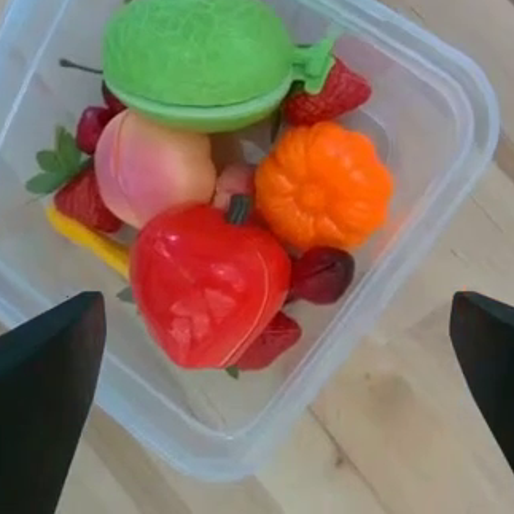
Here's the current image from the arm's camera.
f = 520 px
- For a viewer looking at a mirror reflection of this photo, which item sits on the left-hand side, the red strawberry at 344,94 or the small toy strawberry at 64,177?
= the red strawberry
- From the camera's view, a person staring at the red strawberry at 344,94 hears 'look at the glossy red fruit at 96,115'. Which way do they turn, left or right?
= left
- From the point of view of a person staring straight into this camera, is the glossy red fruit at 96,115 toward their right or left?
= right
